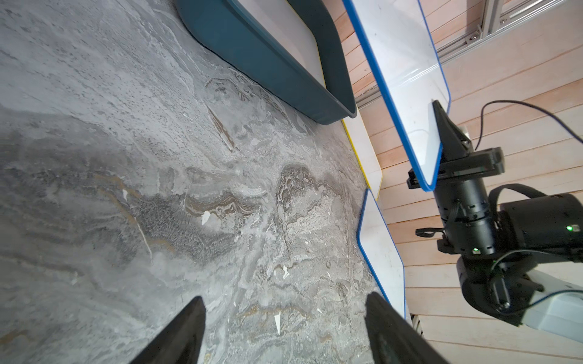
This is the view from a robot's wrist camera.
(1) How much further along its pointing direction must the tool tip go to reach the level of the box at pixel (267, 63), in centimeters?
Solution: Still 22.5 cm.
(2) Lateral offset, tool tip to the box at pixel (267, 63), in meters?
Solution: 0.023 m left, roughly.
